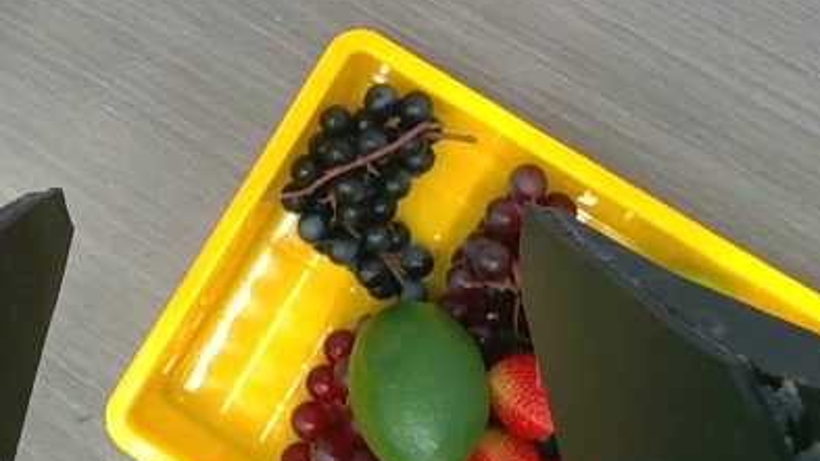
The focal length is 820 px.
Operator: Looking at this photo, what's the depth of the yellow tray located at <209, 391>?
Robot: 46.4 cm.
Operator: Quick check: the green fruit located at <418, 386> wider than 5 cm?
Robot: Yes.
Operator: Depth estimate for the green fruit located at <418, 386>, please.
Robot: 35.8 cm.
